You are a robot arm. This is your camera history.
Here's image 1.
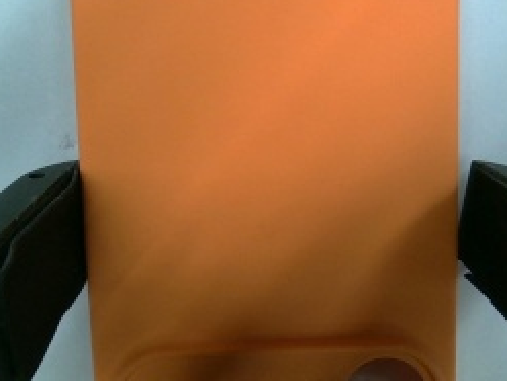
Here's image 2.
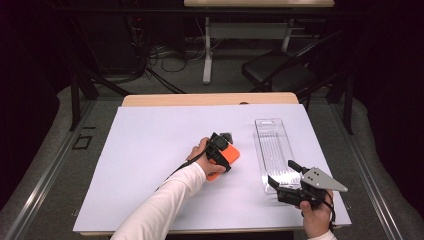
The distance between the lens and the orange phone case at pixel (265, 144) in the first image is 8.1 cm.
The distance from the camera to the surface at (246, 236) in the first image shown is 8.2 cm.
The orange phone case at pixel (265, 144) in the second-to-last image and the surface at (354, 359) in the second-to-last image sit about 4.3 cm from each other.
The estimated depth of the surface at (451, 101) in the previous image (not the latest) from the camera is 8.1 cm.
